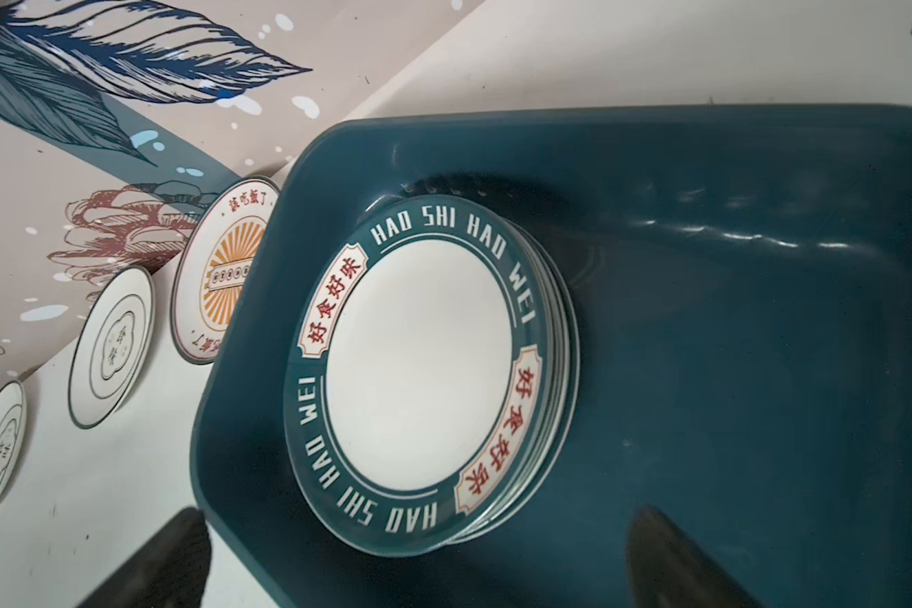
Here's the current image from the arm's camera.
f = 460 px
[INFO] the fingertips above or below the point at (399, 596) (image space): Above.
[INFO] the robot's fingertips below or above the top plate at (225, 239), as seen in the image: Below.
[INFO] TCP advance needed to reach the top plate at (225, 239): 387mm.
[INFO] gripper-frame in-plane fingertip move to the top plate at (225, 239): 198mm left and 109mm down.
